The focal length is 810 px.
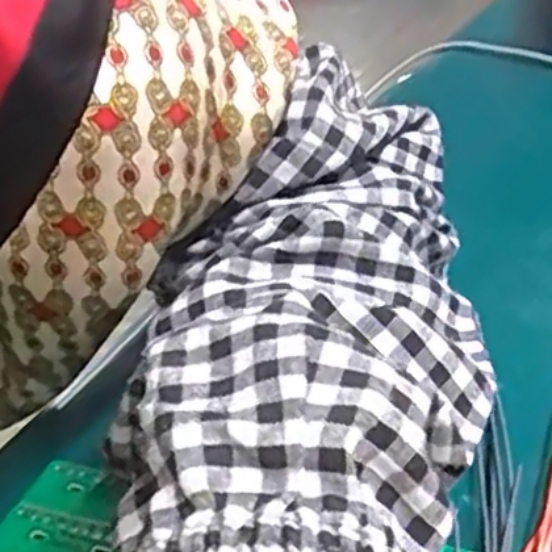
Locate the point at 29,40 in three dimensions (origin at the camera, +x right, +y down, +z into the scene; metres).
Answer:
(-0.060, -0.058, 0.218)

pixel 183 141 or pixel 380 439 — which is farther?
pixel 183 141

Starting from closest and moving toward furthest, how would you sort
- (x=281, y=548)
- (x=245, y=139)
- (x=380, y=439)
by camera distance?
(x=281, y=548)
(x=380, y=439)
(x=245, y=139)

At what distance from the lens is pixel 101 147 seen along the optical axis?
0.232 m

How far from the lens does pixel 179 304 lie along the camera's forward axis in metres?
0.256

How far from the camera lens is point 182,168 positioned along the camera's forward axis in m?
0.249

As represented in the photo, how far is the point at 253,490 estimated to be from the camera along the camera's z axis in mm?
187

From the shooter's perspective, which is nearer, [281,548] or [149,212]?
[281,548]

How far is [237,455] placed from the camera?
18.9 centimetres

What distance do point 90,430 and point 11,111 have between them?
144mm

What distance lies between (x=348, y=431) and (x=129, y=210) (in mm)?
97

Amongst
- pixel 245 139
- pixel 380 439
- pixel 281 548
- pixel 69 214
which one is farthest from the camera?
pixel 245 139

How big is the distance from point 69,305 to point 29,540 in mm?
78

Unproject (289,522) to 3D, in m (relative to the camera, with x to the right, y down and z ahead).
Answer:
(0.003, 0.054, 0.175)

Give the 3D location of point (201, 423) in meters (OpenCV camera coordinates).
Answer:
(-0.017, 0.035, 0.193)

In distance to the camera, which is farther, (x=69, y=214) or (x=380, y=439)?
(x=69, y=214)

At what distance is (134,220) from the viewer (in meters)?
0.243

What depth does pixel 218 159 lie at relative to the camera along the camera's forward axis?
0.862 ft

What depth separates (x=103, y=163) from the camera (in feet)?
0.767

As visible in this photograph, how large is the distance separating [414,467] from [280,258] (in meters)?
0.091

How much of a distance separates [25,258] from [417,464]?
12.7cm

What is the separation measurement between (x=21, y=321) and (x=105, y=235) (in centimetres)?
4.2

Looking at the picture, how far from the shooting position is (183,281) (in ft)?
0.946
